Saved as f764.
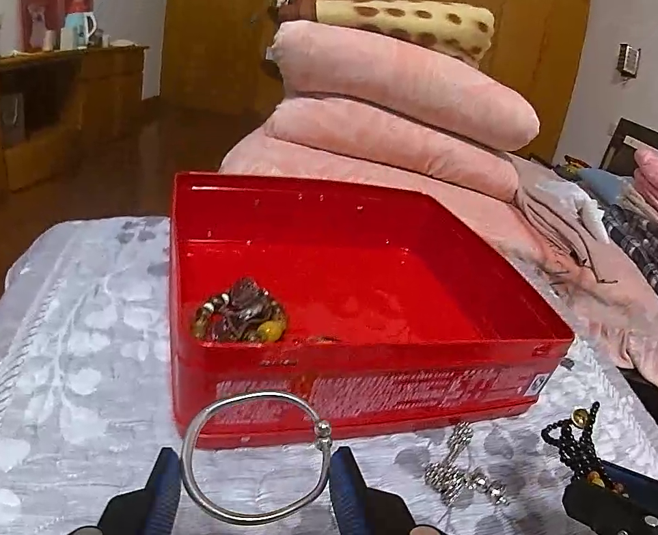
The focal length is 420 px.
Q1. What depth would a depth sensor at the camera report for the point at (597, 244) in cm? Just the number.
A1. 91.0

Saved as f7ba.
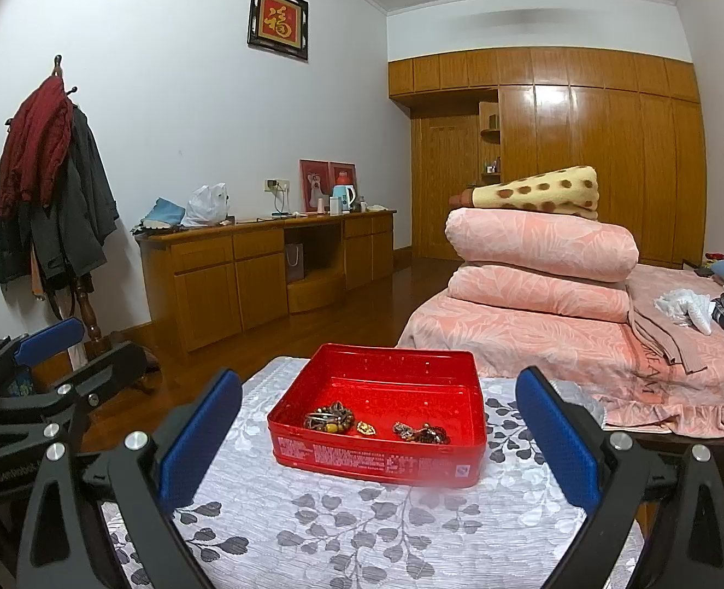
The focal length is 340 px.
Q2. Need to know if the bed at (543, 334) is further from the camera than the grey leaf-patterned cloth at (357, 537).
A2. yes

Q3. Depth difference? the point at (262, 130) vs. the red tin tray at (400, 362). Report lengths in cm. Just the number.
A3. 168.6

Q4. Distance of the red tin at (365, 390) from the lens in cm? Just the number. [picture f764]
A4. 19.5

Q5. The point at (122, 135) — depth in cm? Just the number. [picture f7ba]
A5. 139.3

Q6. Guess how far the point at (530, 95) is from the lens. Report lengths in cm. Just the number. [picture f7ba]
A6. 263.2

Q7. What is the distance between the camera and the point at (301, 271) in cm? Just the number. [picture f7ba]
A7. 224.0

